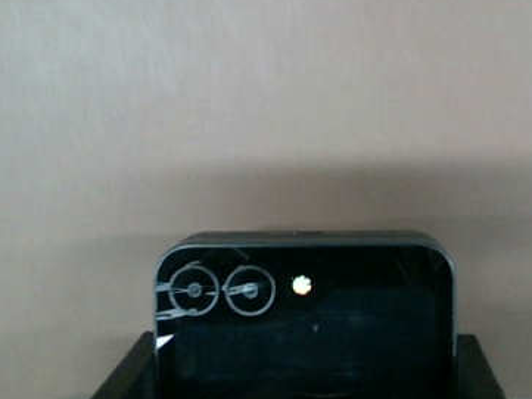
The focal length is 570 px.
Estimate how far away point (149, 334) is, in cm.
14.9
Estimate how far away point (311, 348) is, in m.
0.13
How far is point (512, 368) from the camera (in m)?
0.19
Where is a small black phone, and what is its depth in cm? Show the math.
Position in the image: (305, 342)
Edges: (158, 358), (454, 358)
Span in the image = 454 - 158 = 296 px
Real span: about 7.0 cm
Depth = focal length * real span / span in the image = 570 * 7.0 / 296 = 13.5 cm
